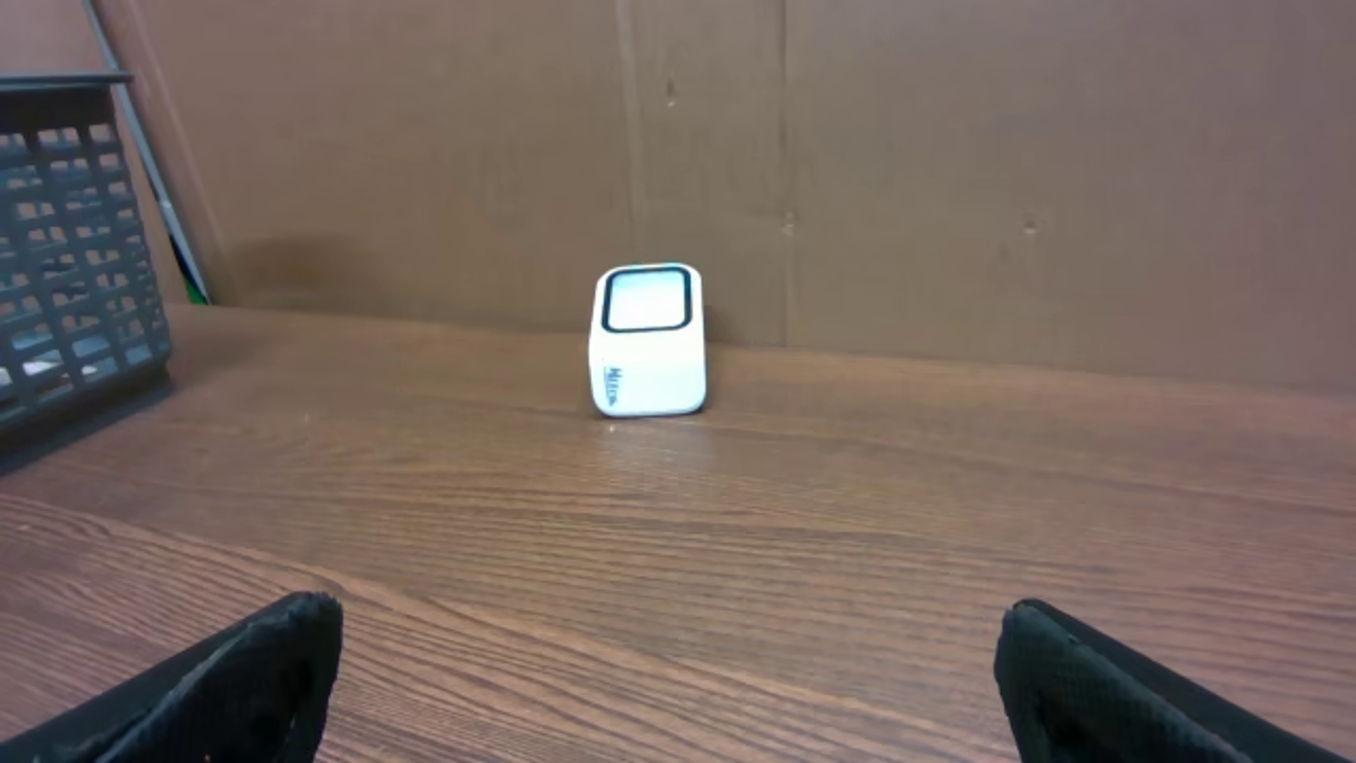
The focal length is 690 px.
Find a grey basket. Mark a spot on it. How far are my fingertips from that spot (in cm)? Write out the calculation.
Where the fingertips would meet: at (670, 631), depth ≈ 9.5 cm
Grey basket: at (81, 310), depth ≈ 56.1 cm
Forward = object depth − fingertip depth = 56.1 − 9.5 = 46.6 cm
Right of the fingertips ≈ -48.7 cm
Down from the fingertips ≈ -9.1 cm
Straight-line distance = √(forward² + right² + down²) = √(46.6² + (-48.7)² + (-9.1)²) = 68.0 cm
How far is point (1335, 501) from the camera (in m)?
0.389
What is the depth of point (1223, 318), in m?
0.507
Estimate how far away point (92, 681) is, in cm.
33.7
